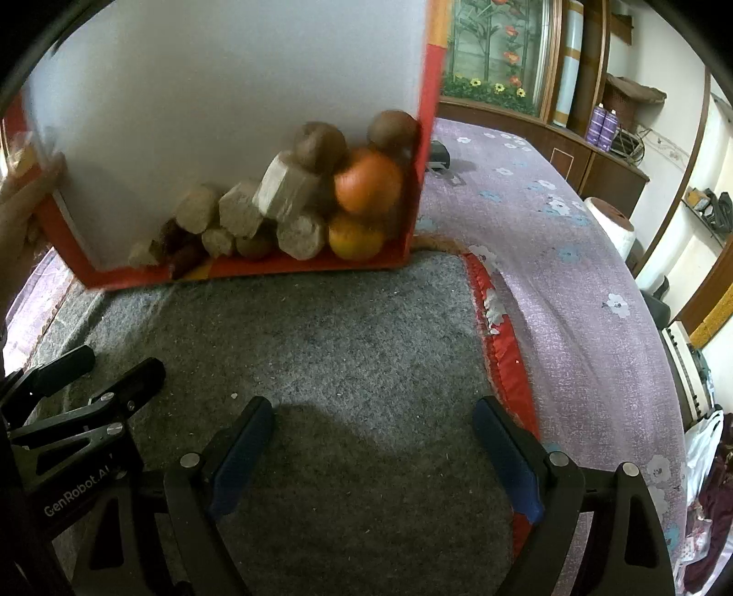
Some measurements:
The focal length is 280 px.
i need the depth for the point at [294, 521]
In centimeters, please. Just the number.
8.6

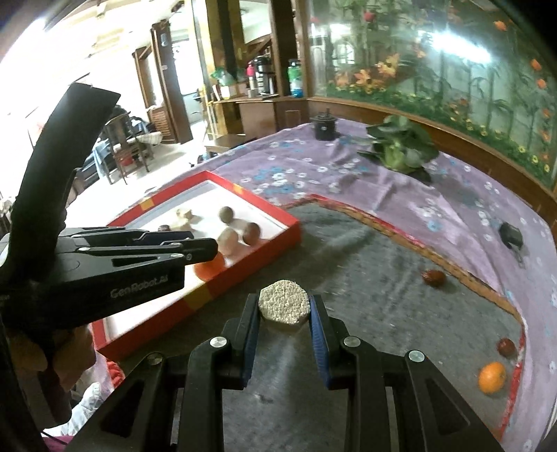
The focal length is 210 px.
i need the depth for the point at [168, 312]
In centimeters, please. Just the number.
16.9

